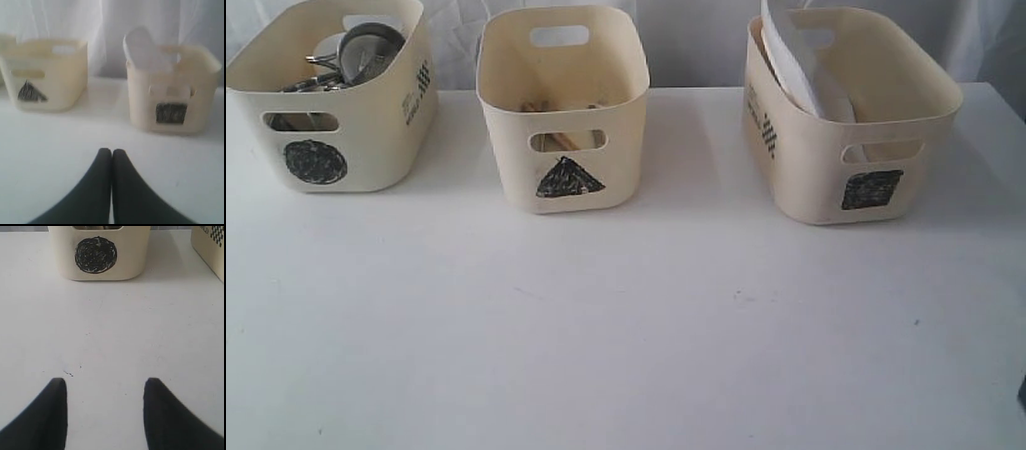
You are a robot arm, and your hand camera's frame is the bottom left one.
### distance left right from fingers to the circle bin at (x=97, y=236)?
left 0.8 cm

### camera image wise should i go up or down to be aiming at the circle bin at (x=97, y=236)
[1] down
[2] up
2

### How far should I advance the hand so its fingertips are level with the circle bin at (x=97, y=236)?
[1] 52.0 cm
[2] 35.5 cm
2

